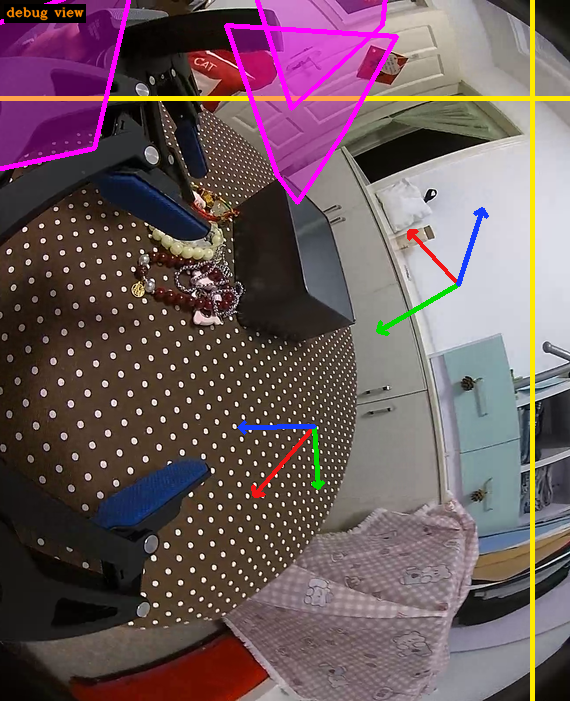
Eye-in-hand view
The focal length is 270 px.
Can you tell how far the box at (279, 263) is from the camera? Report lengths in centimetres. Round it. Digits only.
20
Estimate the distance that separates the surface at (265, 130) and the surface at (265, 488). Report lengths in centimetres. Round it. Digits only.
219
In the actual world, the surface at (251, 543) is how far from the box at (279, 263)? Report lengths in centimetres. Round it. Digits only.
21
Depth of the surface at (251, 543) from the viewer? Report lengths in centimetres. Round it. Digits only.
16
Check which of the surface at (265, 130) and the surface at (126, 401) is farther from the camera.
surface at (265, 130)
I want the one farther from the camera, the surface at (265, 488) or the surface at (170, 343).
surface at (265, 488)
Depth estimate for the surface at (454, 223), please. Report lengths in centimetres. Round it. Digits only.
109
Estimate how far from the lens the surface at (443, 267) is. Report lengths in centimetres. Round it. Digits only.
113
